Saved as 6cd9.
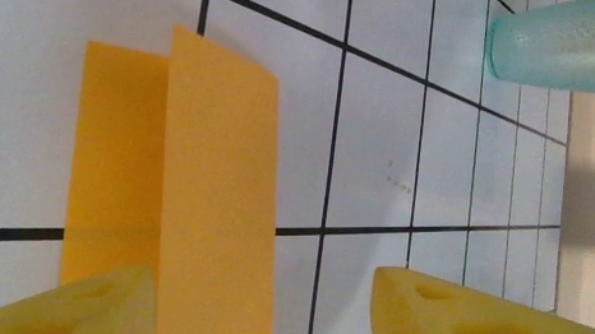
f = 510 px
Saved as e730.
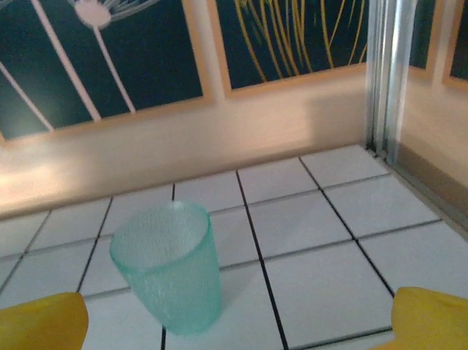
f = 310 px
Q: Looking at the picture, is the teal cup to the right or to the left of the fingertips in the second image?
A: left
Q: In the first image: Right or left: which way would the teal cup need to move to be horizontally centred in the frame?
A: left
